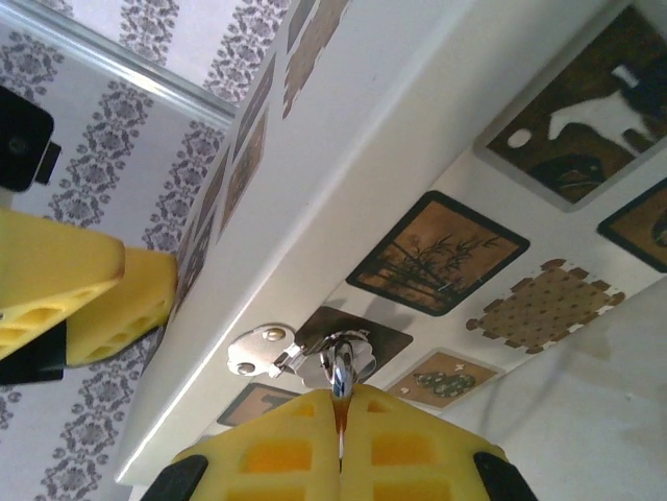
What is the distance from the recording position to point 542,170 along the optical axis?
0.071 metres

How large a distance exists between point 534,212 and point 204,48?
0.639m

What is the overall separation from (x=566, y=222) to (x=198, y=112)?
0.723m

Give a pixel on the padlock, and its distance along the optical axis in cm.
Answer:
[341,378], 8.6 cm

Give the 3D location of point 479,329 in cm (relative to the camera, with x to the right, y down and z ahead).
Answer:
(3.7, 1.9, 10.4)

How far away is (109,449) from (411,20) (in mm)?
700

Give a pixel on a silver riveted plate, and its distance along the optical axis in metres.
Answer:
[253, 351], 0.093 metres

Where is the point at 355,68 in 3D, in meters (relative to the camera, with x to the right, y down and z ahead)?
(0.004, -0.034, 0.074)

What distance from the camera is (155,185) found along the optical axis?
66.7 centimetres

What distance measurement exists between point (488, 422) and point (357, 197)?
0.299 ft

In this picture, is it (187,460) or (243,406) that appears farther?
(243,406)

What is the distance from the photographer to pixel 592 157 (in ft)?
0.231

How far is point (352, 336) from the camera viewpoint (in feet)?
0.309

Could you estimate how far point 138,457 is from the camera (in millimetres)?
133

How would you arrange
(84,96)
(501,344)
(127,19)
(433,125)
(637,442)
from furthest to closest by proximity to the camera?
(84,96) → (127,19) → (501,344) → (637,442) → (433,125)

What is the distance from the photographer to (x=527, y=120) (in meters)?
0.065

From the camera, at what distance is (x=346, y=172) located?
6.6cm

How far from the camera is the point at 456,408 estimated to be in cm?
13.5

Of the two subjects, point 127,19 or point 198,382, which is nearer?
point 198,382
